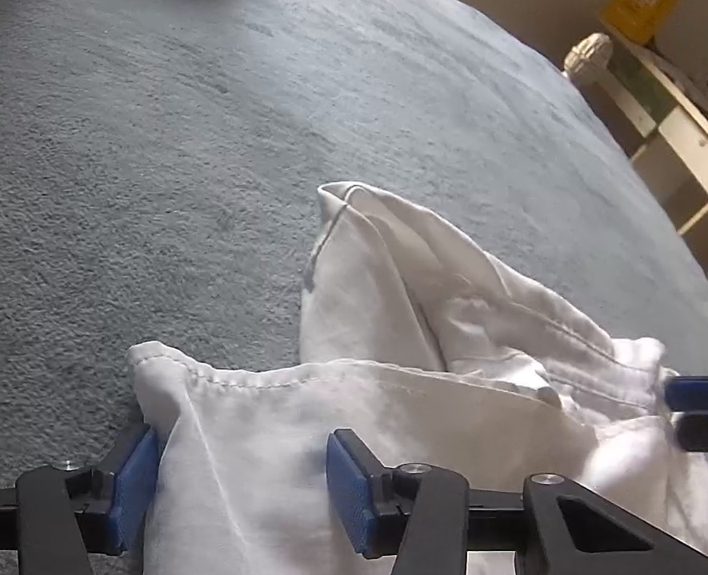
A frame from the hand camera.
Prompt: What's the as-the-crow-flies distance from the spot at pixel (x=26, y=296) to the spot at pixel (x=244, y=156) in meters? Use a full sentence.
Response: Going straight from the spot at pixel (x=26, y=296) to the spot at pixel (x=244, y=156) covers 0.134 m.

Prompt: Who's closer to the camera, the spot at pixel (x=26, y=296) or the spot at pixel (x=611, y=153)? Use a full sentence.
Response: Of the two, the spot at pixel (x=26, y=296) and the spot at pixel (x=611, y=153), the one nearest the camera is the spot at pixel (x=26, y=296).

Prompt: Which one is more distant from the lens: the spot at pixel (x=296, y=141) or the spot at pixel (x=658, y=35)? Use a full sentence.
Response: Of the spot at pixel (x=296, y=141) and the spot at pixel (x=658, y=35), the more remote from the camera is the spot at pixel (x=658, y=35).

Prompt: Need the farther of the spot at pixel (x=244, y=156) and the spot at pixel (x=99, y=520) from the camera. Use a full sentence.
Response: Looking at the spot at pixel (x=244, y=156) and the spot at pixel (x=99, y=520), the one further back is the spot at pixel (x=244, y=156).

